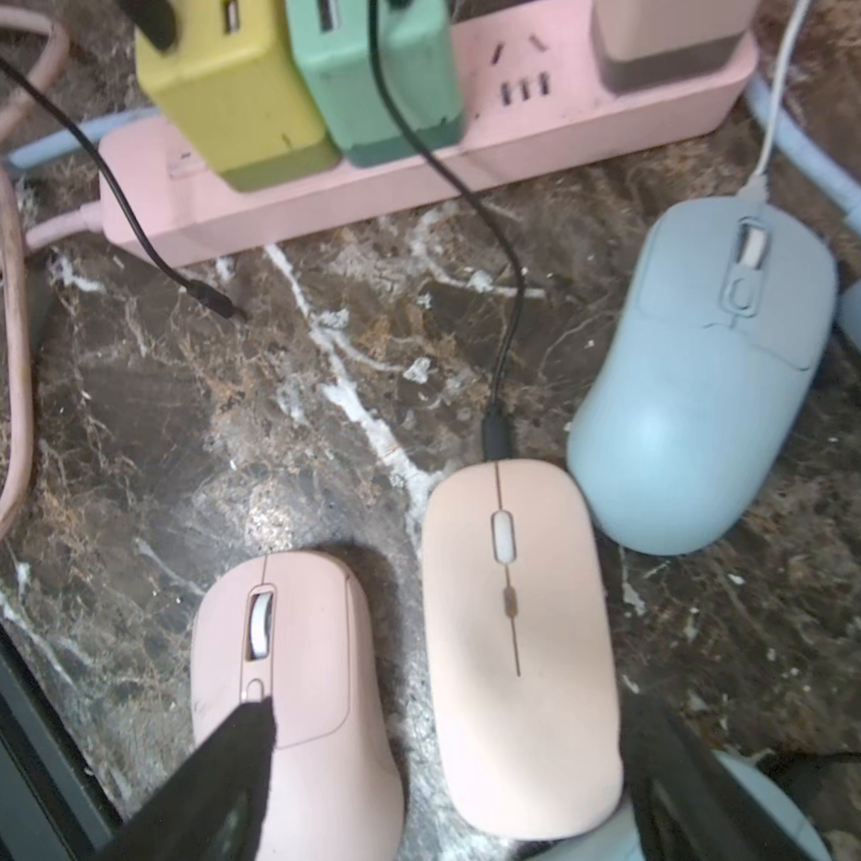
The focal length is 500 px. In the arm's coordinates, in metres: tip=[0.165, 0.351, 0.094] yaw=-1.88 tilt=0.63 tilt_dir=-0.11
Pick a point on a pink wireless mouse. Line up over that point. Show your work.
Pink wireless mouse: pixel (518, 619)
Spot straight below the gripper: (477, 650)
Offset right in the picture ≈ 0.013 m
Offset up in the picture ≈ 0.008 m
Picture right, in the arm's axes = (cos(yaw), sin(yaw)) = (cos(-1.88), sin(-1.88)) = (-0.304, -0.953)
Picture up, in the arm's axes = (-sin(yaw), cos(yaw)) = (0.953, -0.304)
Move = offset right × picture right + offset up × picture up = 0.013 × (-0.304, -0.953) + 0.008 × (0.953, -0.304) = (0.004, -0.015) m
New position = tip + move = (0.165, 0.351) + (0.004, -0.015) = (0.169, 0.336) m
Length of the move = √(0.004² + (-0.015)²) = 0.016 m
Lined up before moving (within 0.02 m)? 0.016 < 0.02, so yes
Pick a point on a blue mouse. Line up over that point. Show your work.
Blue mouse: pixel (691, 405)
Spot straight below the gripper: (477, 650)
Offset right in the picture ≈ 0.062 m
Offset up in the picture ≈ 0.067 m
Picture right, in the arm's axes = (cos(yaw), sin(yaw)) = (cos(-1.88), sin(-1.88)) = (-0.304, -0.953)
Picture up, in the arm's axes = (-sin(yaw), cos(yaw)) = (0.953, -0.304)
Move = offset right × picture right + offset up × picture up = 0.062 × (-0.304, -0.953) + 0.067 × (0.953, -0.304) = (0.045, -0.079) m
New position = tip + move = (0.165, 0.351) + (0.045, -0.079) = (0.210, 0.272) m
Length of the move = √(0.045² + (-0.079)²) = 0.091 m
Lined up before moving (within 0.02 m)? 0.091 ≥ 0.02, so no
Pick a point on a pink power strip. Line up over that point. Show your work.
Pink power strip: pixel (547, 121)
Spot straight below the gripper: (477, 650)
Offset right in the picture ≈ 0.023 m
Offset up in the picture ≈ 0.157 m
Picture right, in the arm's axes = (cos(yaw), sin(yaw)) = (cos(-1.88), sin(-1.88)) = (-0.304, -0.953)
Picture up, in the arm's axes = (-sin(yaw), cos(yaw)) = (0.953, -0.304)
Move = offset right × picture right + offset up × picture up = 0.023 × (-0.304, -0.953) + 0.157 × (0.953, -0.304) = (0.143, -0.070) m
New position = tip + move = (0.165, 0.351) + (0.143, -0.070) = (0.308, 0.281) m
Length of the move = √(0.143² + (-0.070)²) = 0.159 m
Lined up before moving (within 0.02 m)? 0.159 ≥ 0.02, so no
